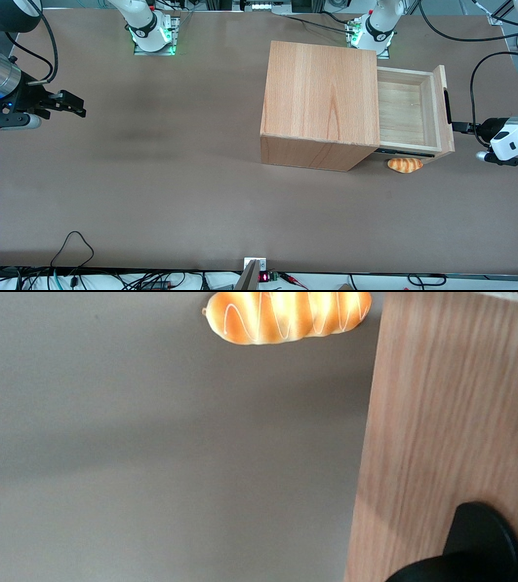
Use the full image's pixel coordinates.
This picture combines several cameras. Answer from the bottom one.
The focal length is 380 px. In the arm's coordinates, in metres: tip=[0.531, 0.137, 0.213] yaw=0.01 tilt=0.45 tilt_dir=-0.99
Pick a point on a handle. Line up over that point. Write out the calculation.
Handle: at (486, 542)
Going straight down, the gripper lands at: (225, 389)
Gap right in the picture ≈ 0.068 m
Gap up in the picture ≈ 0.034 m, after correcting for the viewing angle (in raw pixels, the point is below the landing spot)
Picture right, in the arm's axes = (cos(yaw), sin(yaw)) = (cos(0.01), sin(0.01)) = (1.000, 0.010)
Picture up, in the arm's axes = (-sin(yaw), cos(yaw)) = (-0.010, 1.000)
Move = gap right · picture right + gap up · picture up = 0.068 · (1.000, 0.010) + 0.034 · (-0.010, 1.000) = (0.068, 0.035) m
Target = tip + move = (0.531, 0.137) + (0.068, 0.035) = (0.599, 0.172) m
Distance to move = √(0.068² + 0.035²) = 0.076 m
Lined up before moving (within 0.02 m)? 0.076 ≥ 0.02, so no
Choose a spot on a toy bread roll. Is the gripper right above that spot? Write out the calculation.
Toy bread roll: at (286, 301)
Going straight down, the gripper lands at: (225, 389)
Gap right in the picture ≈ 0.051 m
Gap up in the picture ≈ 0.078 m
Picture right, in the arm's axes = (cos(yaw), sin(yaw)) = (cos(0.01), sin(0.01)) = (1.000, 0.010)
Picture up, in the arm's axes = (-sin(yaw), cos(yaw)) = (-0.010, 1.000)
Move = gap right · picture right + gap up · picture up = 0.051 · (1.000, 0.010) + 0.078 · (-0.010, 1.000) = (0.050, 0.079) m
Target = tip + move = (0.531, 0.137) + (0.050, 0.079) = (0.581, 0.216) m
Distance to move = √(0.050² + 0.079²) = 0.093 m
Lined up (within 0.02 m)? 0.093 ≥ 0.02, so no
